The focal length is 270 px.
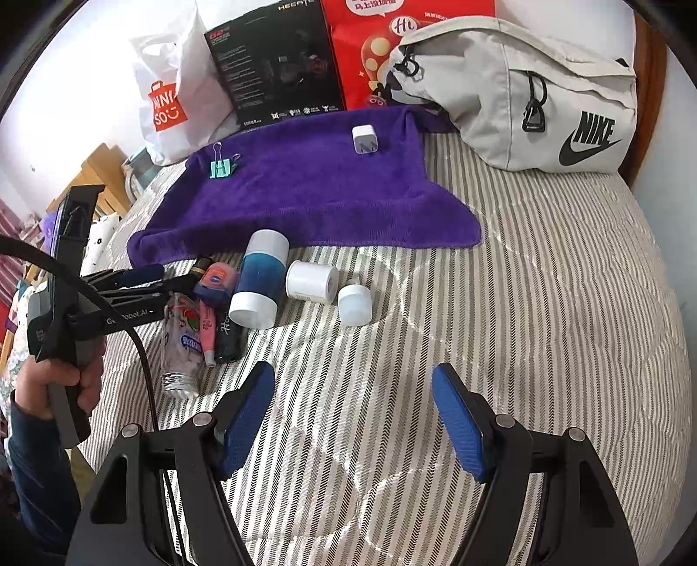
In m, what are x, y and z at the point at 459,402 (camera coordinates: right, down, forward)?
(0.037, 0.037, 0.083)

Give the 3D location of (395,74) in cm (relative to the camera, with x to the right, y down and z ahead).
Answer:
(5.4, -28.9, 25.7)

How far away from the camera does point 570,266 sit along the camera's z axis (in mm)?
180

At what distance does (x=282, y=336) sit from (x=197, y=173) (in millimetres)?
315

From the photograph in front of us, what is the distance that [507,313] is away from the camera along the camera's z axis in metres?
0.173

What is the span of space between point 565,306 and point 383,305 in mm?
151

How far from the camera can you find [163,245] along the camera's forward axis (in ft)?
0.808

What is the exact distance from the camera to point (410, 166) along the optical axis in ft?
0.797

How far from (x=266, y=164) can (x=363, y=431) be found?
335mm

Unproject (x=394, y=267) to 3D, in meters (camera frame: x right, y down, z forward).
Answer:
(0.031, -0.022, 0.208)

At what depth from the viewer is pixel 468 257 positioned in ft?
0.660

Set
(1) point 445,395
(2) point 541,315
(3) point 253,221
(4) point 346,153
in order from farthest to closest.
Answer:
(4) point 346,153 > (3) point 253,221 > (2) point 541,315 > (1) point 445,395

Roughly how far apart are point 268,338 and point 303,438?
7.9cm

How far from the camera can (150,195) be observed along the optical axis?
392 mm

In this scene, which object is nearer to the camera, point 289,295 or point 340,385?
point 340,385

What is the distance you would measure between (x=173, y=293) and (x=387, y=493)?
0.219 m

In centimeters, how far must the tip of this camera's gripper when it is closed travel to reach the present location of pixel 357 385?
4.4

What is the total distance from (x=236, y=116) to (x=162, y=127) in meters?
0.153

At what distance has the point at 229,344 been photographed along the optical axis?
0.187 m

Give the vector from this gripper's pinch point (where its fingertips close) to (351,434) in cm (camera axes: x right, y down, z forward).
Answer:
(-0.3, 5.0, 2.3)

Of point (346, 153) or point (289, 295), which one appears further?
point (346, 153)

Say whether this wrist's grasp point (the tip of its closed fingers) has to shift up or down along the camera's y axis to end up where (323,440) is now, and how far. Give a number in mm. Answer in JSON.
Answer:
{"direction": "down", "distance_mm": 55}

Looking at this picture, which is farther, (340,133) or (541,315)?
(340,133)

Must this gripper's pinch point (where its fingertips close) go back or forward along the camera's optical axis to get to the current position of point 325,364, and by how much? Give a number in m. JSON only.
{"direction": "forward", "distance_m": 0.049}

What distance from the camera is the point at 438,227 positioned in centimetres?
19.8

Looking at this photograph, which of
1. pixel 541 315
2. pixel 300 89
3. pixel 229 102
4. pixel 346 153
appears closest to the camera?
pixel 541 315

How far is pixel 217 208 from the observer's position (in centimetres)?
29.1
